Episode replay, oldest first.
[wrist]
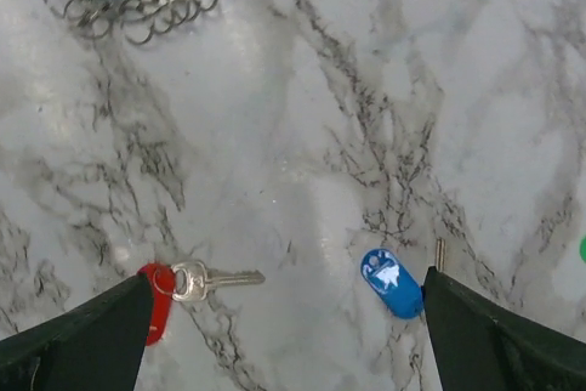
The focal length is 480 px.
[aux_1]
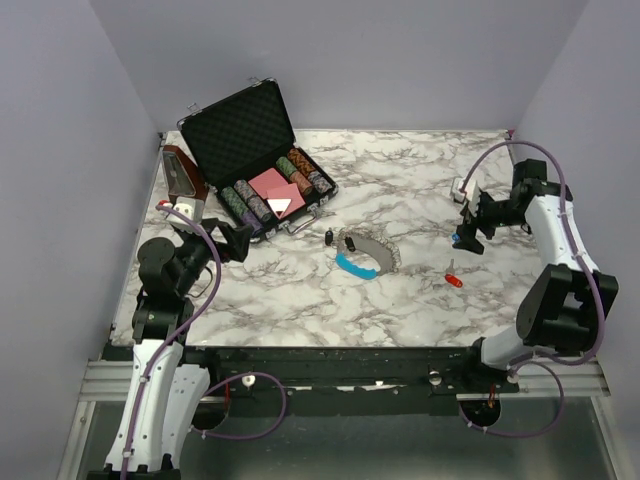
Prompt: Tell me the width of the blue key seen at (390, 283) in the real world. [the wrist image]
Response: Something like 2.2 cm.

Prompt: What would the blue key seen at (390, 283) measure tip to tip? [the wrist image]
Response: 4.9 cm end to end.

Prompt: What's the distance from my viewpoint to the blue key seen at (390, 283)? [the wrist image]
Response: The blue key seen at (390, 283) sits about 28.3 cm away.

